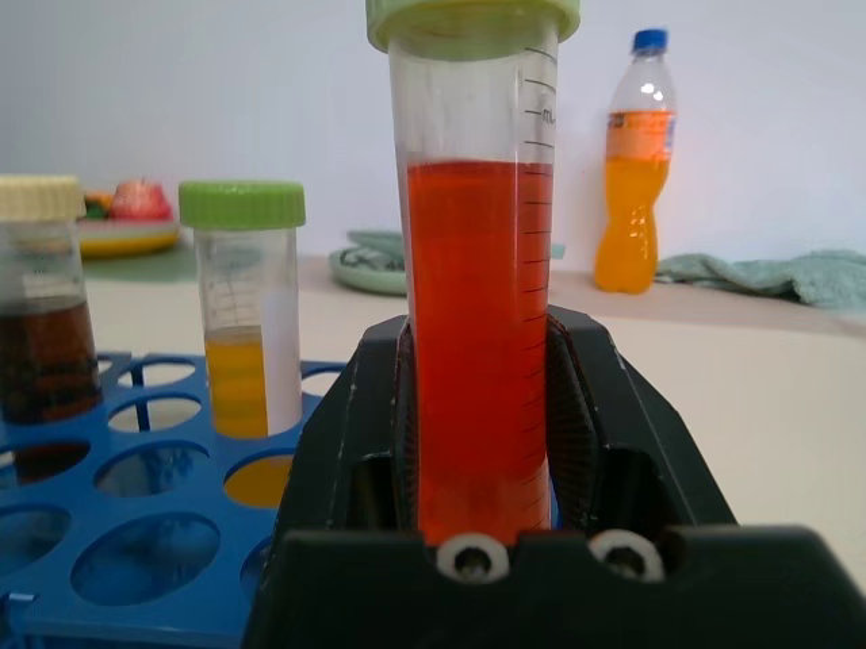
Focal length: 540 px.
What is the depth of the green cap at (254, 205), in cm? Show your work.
Physical size ≈ 3.4 cm
Edge pixels: (179, 205), (303, 205)
Size in pixels = 303 - 179 = 124 px
Distance = focal length × physical size / size in pixels = 540 × 3.4 / 124 = 14.8 cm
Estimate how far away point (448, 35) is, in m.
0.07
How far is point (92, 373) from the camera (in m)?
0.18
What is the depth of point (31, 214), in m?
0.15
